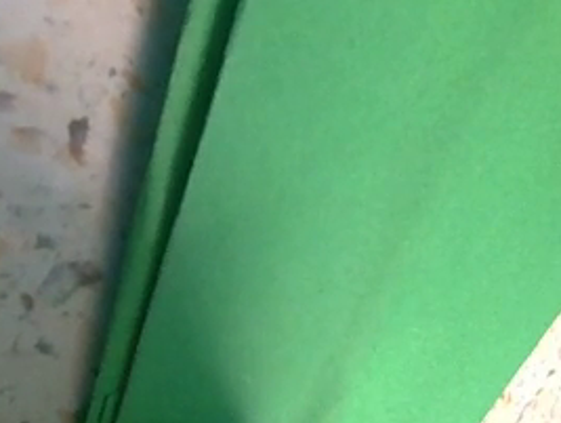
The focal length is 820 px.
(1) I want to know how far the sheet at column 402, row 186 is from point column 139, row 156. Measure in centimetres.
Solution: 3.7 centimetres.
(2) Estimate the camera's range to point column 526, row 398. Measure in centimetres.
Solution: 14.4 centimetres.
(3) For this photo, is point column 257, row 314 or point column 463, row 272 closer to the camera?
Solution: Point column 257, row 314.
(4) how far is it point column 463, row 272 to point column 360, row 114
Measure in centimetres.
Solution: 3.6 centimetres.
(5) Which is nearest the camera out of the sheet at column 402, row 186 and point column 429, row 419?
Solution: The sheet at column 402, row 186.
